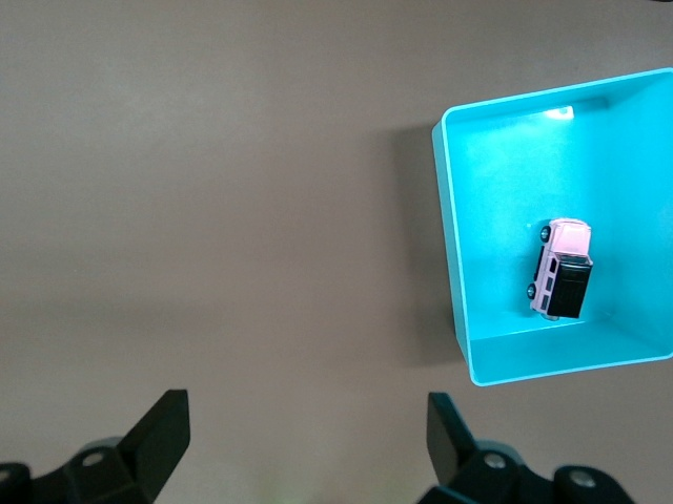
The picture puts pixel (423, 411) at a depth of 602 millimetres.
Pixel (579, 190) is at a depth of 530 millimetres.
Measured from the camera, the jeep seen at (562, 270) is 500 millimetres away.
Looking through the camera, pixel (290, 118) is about 517 millimetres away.
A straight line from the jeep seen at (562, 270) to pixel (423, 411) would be 280 millimetres long.
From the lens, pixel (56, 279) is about 566 millimetres away.
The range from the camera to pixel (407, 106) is 512 millimetres.
